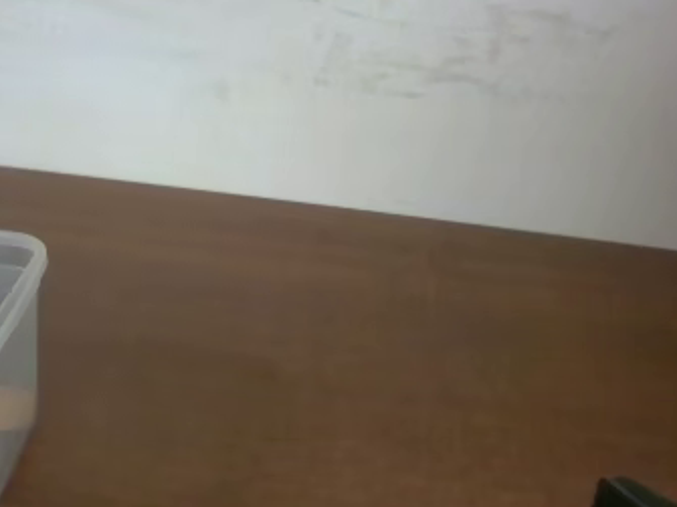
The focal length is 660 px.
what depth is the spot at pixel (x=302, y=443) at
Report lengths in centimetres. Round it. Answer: Approximately 35 cm.
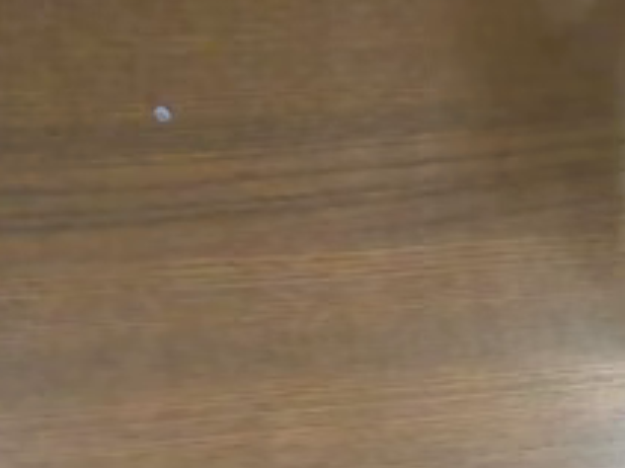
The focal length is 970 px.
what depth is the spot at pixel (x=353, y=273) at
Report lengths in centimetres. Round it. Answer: Approximately 34 cm.
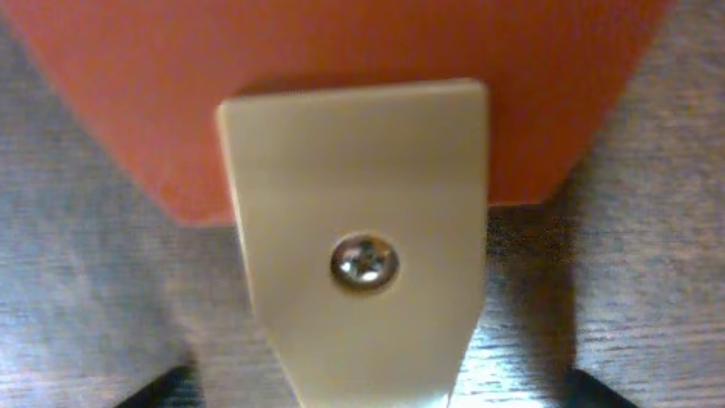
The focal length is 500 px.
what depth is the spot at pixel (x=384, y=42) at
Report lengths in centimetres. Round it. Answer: Approximately 6 cm.
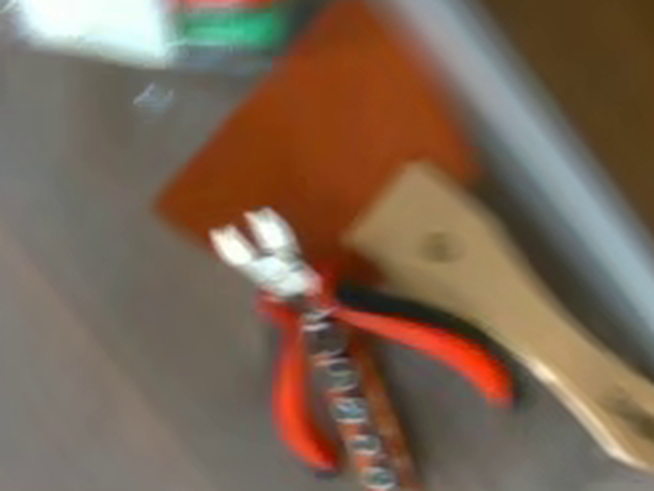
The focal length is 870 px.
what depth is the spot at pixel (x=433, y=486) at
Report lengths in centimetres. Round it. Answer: Approximately 31 cm.
